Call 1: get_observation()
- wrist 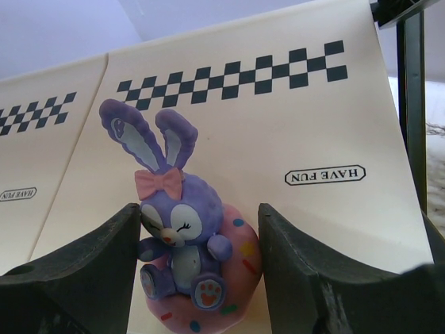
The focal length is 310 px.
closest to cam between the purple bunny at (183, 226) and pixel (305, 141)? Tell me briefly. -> The purple bunny at (183, 226) is closest.
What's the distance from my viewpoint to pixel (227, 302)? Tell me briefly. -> Roughly 120 millimeters from the viewpoint.
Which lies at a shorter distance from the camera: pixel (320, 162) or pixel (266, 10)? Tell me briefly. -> The closer one is pixel (320, 162).
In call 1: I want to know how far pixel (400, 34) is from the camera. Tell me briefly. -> Pixel (400, 34) sits about 226 millimeters away.
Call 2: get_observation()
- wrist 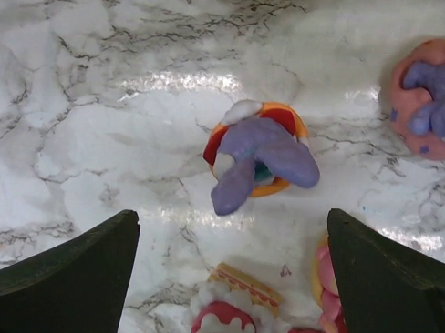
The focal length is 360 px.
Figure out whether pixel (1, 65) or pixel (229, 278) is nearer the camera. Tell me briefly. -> Pixel (229, 278), by the look of it.
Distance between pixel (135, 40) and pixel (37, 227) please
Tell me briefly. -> Around 154 millimeters.
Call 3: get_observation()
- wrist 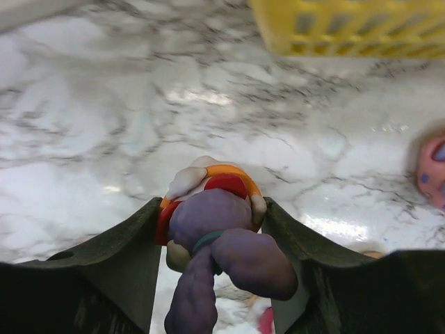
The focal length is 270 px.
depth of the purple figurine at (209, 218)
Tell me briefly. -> That's 104 millimeters.
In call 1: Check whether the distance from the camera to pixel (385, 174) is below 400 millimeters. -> Yep.
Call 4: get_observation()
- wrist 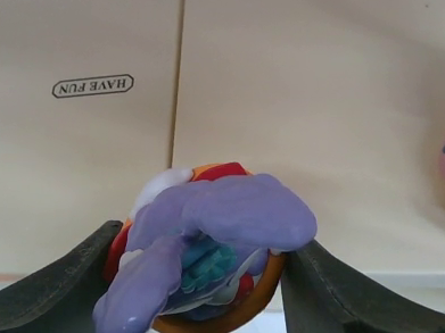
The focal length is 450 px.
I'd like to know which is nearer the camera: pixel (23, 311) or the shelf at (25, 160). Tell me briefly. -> That would be pixel (23, 311).
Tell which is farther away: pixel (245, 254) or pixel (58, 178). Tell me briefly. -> The farther one is pixel (58, 178).
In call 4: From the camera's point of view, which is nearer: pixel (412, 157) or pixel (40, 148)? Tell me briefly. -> Pixel (412, 157) is in front.
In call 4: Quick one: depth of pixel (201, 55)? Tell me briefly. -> The depth is 213 millimeters.
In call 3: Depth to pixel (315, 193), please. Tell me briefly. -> Depth: 227 millimeters.
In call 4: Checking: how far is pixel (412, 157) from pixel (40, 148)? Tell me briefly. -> Around 163 millimeters, point to point.
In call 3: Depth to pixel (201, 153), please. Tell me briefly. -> Roughly 234 millimeters.
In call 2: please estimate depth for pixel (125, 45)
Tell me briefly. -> About 238 millimeters.
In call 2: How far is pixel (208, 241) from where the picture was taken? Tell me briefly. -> It's 240 millimeters away.
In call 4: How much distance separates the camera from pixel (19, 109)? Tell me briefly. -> It's 217 millimeters away.
